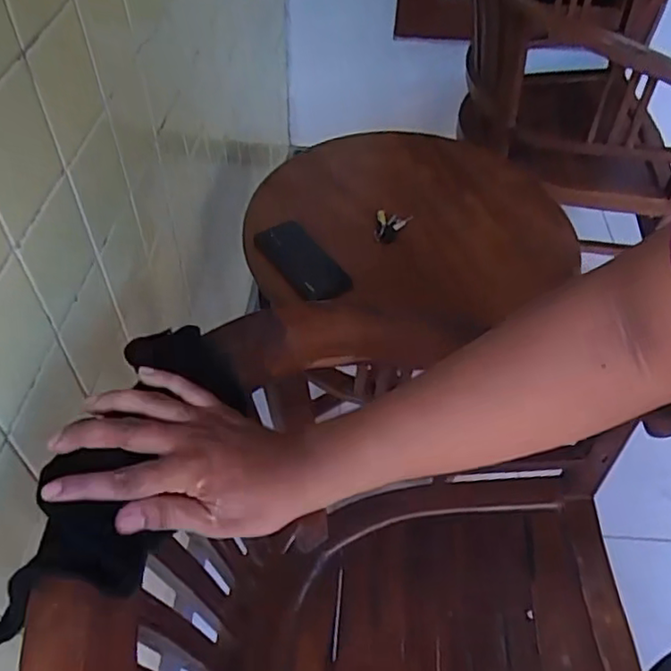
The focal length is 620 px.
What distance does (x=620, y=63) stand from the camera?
42.59 inches

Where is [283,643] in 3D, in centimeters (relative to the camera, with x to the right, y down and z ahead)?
(-6.2, 37.1, 74.7)

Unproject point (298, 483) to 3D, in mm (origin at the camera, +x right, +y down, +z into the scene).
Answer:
(-26, 105, 439)

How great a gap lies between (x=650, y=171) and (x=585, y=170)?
129 millimetres

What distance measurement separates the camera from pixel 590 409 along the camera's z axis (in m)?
0.403

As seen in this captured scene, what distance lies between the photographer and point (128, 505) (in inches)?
16.45

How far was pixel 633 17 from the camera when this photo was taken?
144.6 centimetres

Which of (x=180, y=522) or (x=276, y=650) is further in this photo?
(x=276, y=650)

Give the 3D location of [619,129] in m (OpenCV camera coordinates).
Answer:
(0.543, -0.394, 1.183)

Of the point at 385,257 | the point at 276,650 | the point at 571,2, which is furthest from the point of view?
the point at 571,2

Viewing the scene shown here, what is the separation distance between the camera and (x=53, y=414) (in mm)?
556

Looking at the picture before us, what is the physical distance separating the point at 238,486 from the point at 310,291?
18.00 inches

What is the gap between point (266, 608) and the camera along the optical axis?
0.771m

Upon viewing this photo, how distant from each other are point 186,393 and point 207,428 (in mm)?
42

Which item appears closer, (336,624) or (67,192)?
(67,192)

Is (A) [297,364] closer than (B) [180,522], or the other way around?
(B) [180,522]

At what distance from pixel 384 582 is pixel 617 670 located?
0.286 m

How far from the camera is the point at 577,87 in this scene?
1504 millimetres

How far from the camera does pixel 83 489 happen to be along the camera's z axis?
1.351 ft

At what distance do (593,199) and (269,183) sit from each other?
0.741m

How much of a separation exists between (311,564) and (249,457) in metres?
0.439

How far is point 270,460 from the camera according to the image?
448mm

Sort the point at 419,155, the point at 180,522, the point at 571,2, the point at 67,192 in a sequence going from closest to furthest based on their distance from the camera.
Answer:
the point at 180,522 < the point at 67,192 < the point at 419,155 < the point at 571,2
